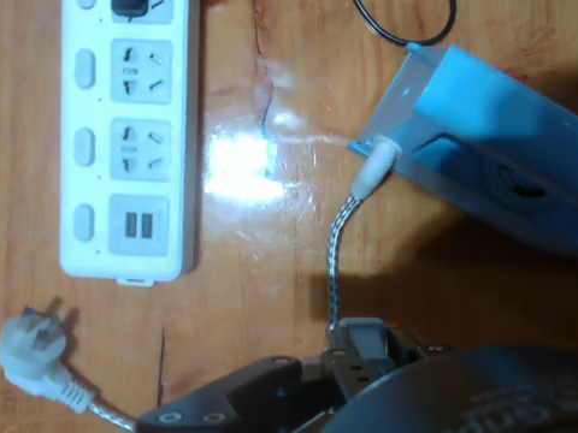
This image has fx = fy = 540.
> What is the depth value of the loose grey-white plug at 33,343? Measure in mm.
317 mm.
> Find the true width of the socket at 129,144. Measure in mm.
32 mm.
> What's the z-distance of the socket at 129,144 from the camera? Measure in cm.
29.8 cm.
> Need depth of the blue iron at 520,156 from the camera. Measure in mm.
228 mm.
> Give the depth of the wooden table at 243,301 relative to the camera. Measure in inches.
13.2 in.
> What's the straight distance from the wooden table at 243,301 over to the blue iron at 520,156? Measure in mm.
179 mm.
